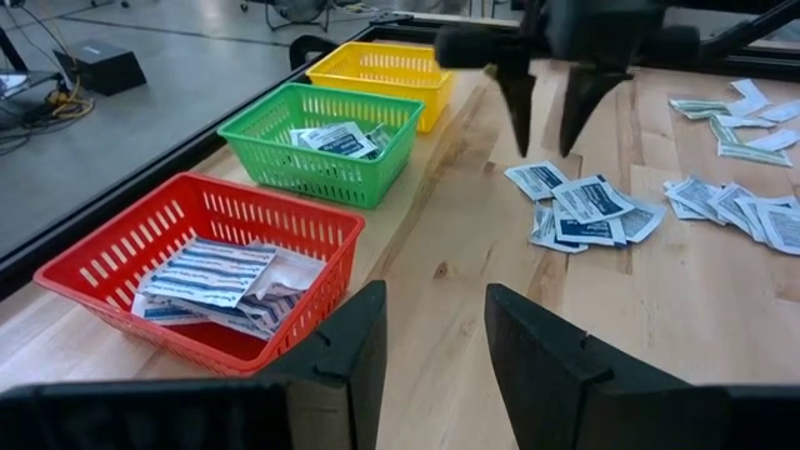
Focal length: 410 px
- Poking the red basket seen at x=204, y=206 so it moves away from the image's vertical centre line: right or left side?
- Right
- To tow the red basket seen at x=204, y=206 further from the centre of the photo, which side of it should the rope be tied to, right or left?
- Left
